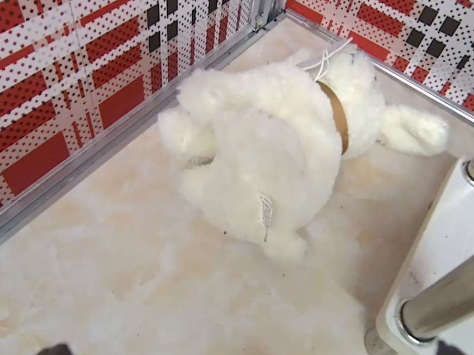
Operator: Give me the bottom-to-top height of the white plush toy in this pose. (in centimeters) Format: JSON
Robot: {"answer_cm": 11.7}
